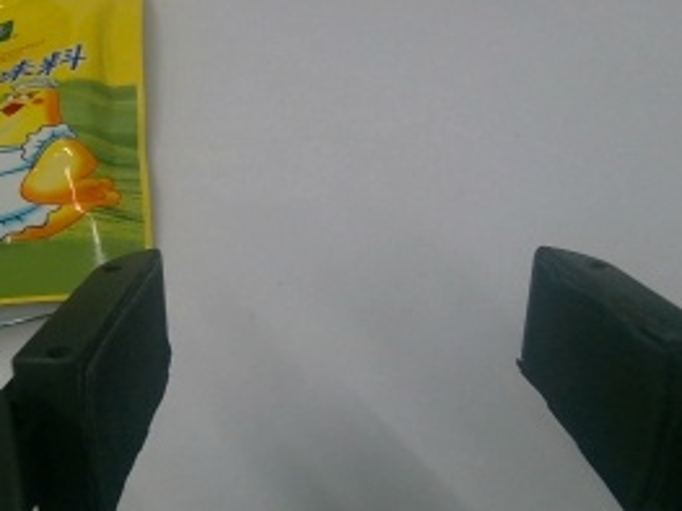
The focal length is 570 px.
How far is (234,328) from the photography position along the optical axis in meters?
0.161

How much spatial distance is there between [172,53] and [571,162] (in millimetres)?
172

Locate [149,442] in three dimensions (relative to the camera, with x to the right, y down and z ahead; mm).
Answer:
(-49, 48, 141)

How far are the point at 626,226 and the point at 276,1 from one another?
0.188 meters

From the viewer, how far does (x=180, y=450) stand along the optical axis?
0.460 feet

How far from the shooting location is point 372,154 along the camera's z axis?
20.1cm

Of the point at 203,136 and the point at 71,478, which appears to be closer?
the point at 71,478

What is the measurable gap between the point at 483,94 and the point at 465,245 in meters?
0.074

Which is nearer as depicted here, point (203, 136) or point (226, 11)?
point (203, 136)

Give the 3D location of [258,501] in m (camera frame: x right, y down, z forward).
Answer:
(-0.020, 0.058, 0.132)

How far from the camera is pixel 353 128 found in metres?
0.210

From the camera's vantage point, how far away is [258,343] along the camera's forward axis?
0.516 feet

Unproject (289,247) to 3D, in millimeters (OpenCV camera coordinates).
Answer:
(-17, -3, 177)

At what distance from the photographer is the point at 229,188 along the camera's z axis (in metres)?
0.194

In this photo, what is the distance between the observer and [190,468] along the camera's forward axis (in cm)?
13.7

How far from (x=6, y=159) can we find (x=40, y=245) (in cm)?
3.8

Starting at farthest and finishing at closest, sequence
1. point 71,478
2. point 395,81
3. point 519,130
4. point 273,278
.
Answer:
1. point 395,81
2. point 519,130
3. point 273,278
4. point 71,478

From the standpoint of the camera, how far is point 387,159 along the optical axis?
0.653 feet

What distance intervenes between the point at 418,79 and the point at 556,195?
2.95 inches

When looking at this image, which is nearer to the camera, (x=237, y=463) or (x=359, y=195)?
(x=237, y=463)

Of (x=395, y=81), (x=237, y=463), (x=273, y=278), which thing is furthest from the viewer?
(x=395, y=81)

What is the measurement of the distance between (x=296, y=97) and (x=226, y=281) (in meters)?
0.090

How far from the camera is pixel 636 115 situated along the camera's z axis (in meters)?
0.207
